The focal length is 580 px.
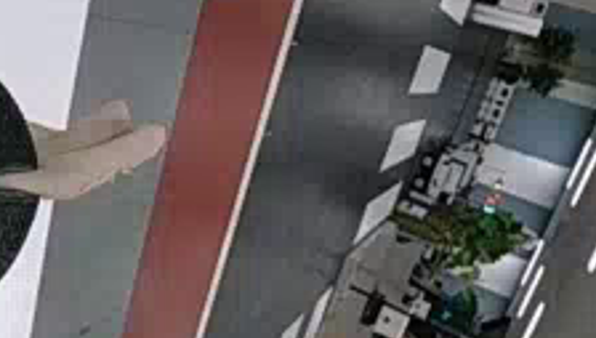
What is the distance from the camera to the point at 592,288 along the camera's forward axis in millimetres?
7487

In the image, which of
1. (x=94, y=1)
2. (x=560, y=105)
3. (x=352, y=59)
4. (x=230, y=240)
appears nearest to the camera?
(x=94, y=1)

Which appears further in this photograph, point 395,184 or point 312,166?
point 395,184

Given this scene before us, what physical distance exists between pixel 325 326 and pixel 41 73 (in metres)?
6.763

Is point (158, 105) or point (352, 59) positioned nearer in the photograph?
point (158, 105)

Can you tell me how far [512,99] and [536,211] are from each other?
100.89 inches

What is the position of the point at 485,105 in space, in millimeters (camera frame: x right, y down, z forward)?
(4225, -1452, 13766)

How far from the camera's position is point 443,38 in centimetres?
721.8

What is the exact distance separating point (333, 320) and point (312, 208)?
2878mm

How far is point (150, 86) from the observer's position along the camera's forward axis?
2136 mm

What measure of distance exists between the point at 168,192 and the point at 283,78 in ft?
3.530

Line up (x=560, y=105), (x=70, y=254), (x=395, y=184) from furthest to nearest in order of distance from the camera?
(x=560, y=105) > (x=395, y=184) > (x=70, y=254)

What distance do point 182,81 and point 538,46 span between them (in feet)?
41.296

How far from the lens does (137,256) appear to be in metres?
2.501

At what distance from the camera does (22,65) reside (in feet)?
1.598

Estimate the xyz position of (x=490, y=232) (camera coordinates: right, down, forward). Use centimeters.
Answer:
(291.4, 98.3, 918.9)

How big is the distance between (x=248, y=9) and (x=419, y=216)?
681.7cm

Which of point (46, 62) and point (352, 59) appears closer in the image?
point (46, 62)

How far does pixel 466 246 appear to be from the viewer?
29.361ft

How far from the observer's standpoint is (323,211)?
5150 millimetres

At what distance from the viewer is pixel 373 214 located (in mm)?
7455

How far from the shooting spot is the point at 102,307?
7.820ft

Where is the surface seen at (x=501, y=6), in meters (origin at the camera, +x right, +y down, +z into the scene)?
(2.835, -2.288, 8.542)
